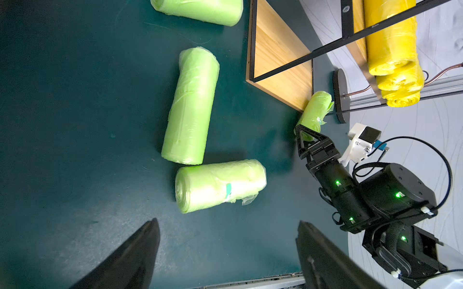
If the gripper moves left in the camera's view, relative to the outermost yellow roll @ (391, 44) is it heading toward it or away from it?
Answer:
away from it
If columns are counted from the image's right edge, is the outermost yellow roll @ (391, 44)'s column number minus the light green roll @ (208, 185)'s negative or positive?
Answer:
negative
